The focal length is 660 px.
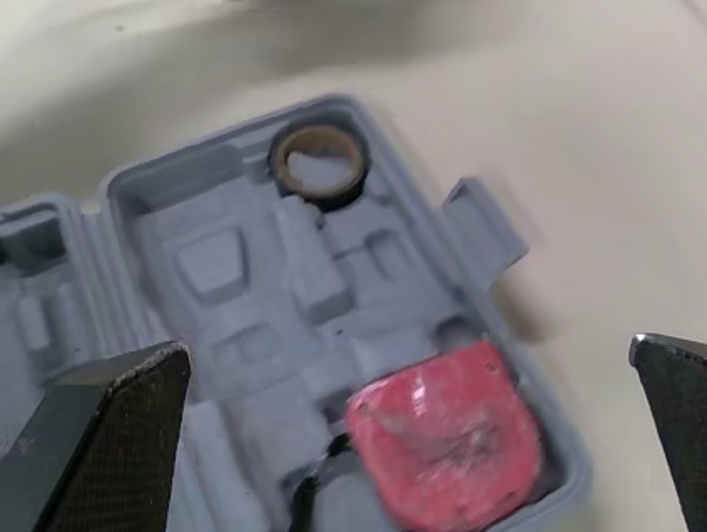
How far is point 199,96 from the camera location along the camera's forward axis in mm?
330

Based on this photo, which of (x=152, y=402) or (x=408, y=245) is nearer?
(x=152, y=402)

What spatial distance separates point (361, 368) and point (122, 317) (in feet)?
0.299

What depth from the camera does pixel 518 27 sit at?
345 millimetres

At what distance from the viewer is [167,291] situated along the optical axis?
25.9 centimetres

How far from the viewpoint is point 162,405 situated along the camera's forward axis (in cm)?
9.0

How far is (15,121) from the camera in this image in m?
0.331

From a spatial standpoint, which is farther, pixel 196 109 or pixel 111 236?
pixel 196 109

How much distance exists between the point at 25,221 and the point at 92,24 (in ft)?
0.498

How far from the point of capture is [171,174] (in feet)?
0.941

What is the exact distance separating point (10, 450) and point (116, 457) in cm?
1.1

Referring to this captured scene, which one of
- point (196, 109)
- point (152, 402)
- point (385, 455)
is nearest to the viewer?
point (152, 402)

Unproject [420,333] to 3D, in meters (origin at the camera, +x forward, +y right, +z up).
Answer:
(0.236, 0.024, -0.025)

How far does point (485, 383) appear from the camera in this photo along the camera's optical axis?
0.721ft

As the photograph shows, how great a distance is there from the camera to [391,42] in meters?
0.344

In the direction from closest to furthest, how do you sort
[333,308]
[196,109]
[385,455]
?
[385,455]
[333,308]
[196,109]

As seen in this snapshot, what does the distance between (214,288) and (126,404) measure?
185mm

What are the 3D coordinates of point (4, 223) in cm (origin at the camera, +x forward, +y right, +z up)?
(27.0, -14.4, 1.7)

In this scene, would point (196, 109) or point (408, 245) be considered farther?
point (196, 109)

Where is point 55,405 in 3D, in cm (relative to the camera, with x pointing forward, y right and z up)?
(7.2, -3.3, -1.6)

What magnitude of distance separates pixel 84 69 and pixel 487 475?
28.8 cm

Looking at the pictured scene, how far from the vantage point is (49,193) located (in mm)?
273

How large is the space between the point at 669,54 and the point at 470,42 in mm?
99
